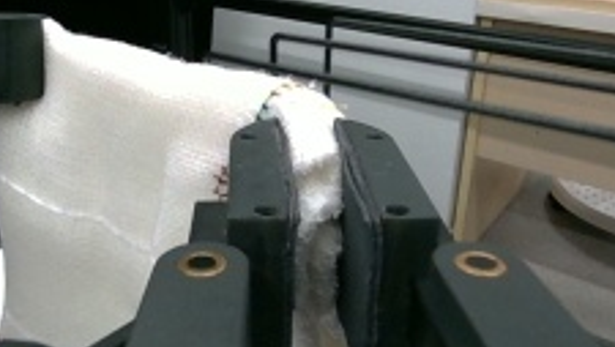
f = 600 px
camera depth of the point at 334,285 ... 9.6 cm
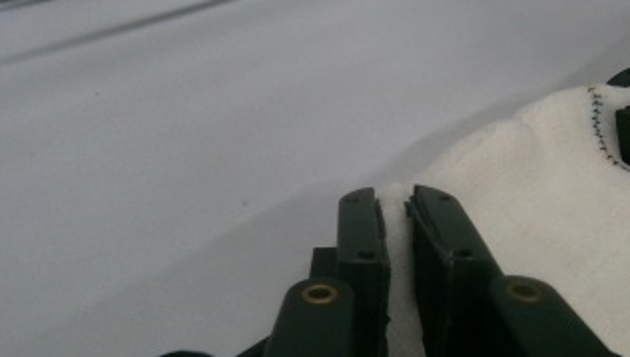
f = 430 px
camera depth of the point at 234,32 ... 14.9 cm
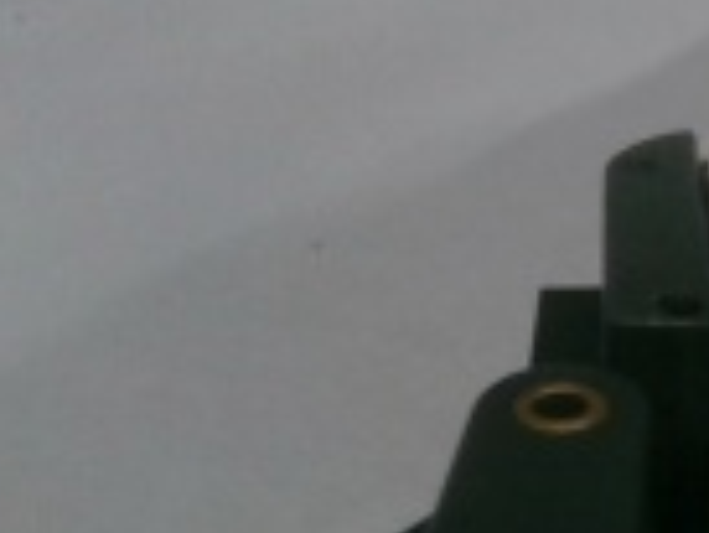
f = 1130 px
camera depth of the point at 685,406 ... 7.5 cm
